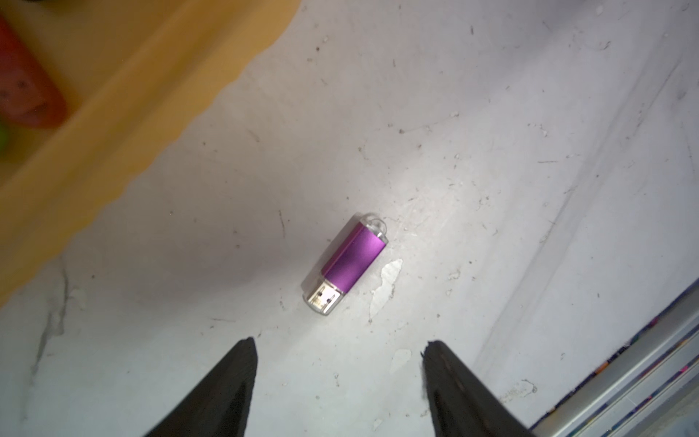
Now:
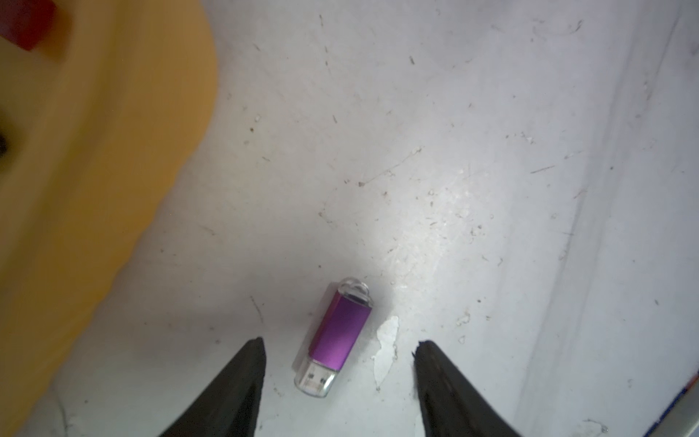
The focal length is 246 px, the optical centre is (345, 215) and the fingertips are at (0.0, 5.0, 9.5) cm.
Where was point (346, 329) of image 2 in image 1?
[360, 259]
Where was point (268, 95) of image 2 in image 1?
[340, 20]
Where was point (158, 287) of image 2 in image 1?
[192, 179]
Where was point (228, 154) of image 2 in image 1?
[290, 66]
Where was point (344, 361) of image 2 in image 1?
[351, 287]
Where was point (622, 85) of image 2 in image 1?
[623, 108]
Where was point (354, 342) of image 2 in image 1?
[363, 272]
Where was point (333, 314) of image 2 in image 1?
[352, 242]
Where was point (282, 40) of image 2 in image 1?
out of view
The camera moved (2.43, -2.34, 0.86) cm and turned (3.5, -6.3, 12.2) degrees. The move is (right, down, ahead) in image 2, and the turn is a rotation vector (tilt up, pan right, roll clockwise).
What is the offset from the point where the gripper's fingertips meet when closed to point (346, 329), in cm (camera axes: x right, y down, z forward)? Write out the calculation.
In image 1: (360, 259)
Lens distortion: small
With the camera's turn undone = (360, 259) rotated by (-3.5, 6.3, -12.2) degrees = (399, 268)
Disparity in y = 268 - 329 = -61 px
Pixels from centre = 268 - 215 = 53 px
Depth = (focal length * move down - pixels from centre * move ahead) / disparity = (246 * (-2.34) - 53 * 0.86) / (-61) = (-575.64 - 45.58) / (-61) = -621.22 / (-61) = 10.2 cm
Right of the camera: about 0.1 cm
Down from the camera: about 4.4 cm
Offset = (right, down, depth) - fingertips = (0.1, 4.4, 10.2) - (0.0, 5.0, 9.5) = (0.1, -0.6, 0.7) cm
Between the fingers? maybe
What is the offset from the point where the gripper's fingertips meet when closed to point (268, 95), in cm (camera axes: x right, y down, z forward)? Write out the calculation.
In image 1: (340, 20)
Lens distortion: small
With the camera's turn undone = (340, 20) rotated by (-3.5, 6.3, -12.2) degrees = (329, 46)
Disparity in x = 329 - 268 = 61 px
Pixels from centre = 329 - 345 = -16 px
Depth = (focal length * move right - pixels from centre * move ahead) / disparity = (246 * 2.43 - (-16) * 0.86) / 61 = (597.78 - (-13.76)) / 61 = 611.54 / 61 = 10.0 cm
Right of the camera: about -3.1 cm
Down from the camera: about -4.6 cm
Offset = (right, down, depth) - fingertips = (-3.1, -4.6, 10.0) - (0.0, 5.0, 9.5) = (-3.1, -9.6, 0.5) cm
Between the fingers? no
